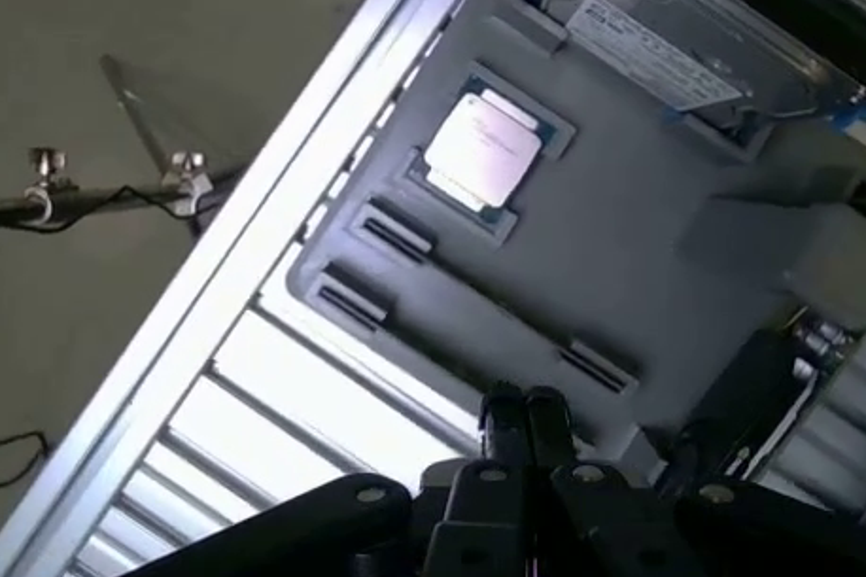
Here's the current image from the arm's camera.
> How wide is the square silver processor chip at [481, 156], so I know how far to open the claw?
approximately 4.2 cm
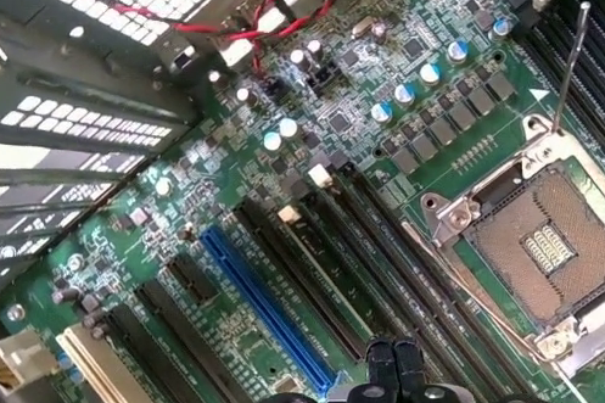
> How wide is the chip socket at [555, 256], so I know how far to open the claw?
approximately 4.8 cm
